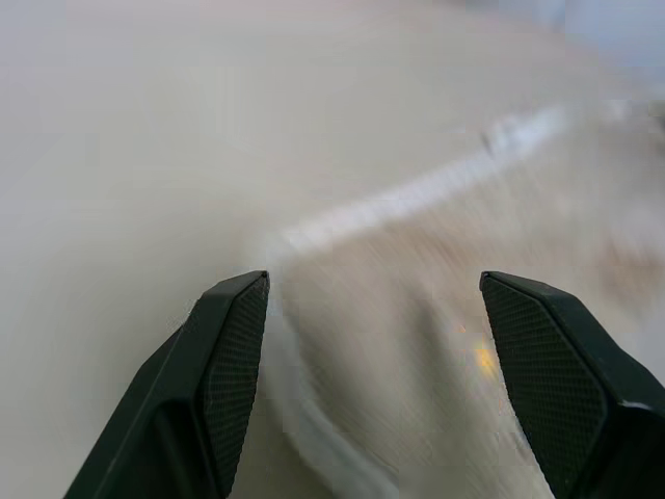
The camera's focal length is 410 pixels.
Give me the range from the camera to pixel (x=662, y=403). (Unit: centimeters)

Depth: 5.6 centimeters.

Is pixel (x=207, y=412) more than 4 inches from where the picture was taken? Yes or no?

No.

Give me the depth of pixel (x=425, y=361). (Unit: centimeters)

Maybe 11.8 centimeters.

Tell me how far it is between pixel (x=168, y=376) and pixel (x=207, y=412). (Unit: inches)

My estimate is 0.3 inches.

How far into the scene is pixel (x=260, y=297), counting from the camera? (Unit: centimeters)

Approximately 9.4 centimeters.

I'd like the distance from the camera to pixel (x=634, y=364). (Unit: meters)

It's 0.062 meters away.

